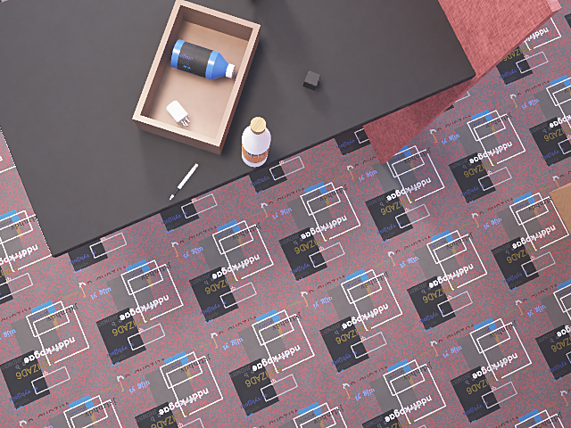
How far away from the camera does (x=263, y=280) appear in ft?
7.06

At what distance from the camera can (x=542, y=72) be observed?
2379mm

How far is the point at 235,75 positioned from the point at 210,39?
0.11 meters

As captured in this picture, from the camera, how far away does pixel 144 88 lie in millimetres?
1203

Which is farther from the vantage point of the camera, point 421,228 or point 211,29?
point 421,228

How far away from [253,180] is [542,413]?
1452 mm

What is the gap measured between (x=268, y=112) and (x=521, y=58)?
156.5 centimetres

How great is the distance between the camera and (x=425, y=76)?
1344mm

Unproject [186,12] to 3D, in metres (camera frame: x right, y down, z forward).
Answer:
(-0.230, -0.467, 1.266)

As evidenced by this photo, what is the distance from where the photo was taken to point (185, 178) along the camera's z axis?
1.25m

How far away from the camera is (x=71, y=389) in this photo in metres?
2.03

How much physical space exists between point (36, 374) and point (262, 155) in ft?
4.68

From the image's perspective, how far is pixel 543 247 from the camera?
2.27 metres

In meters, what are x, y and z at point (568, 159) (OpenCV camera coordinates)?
(1.181, -0.229, 2.333)

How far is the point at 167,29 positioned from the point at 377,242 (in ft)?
4.23

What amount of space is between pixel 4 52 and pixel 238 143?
0.59 metres

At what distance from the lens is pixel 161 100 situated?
127.6 cm

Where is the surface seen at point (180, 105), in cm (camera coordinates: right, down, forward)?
(-24.1, -24.9, 124.9)

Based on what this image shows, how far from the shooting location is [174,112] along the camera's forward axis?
1.24 meters
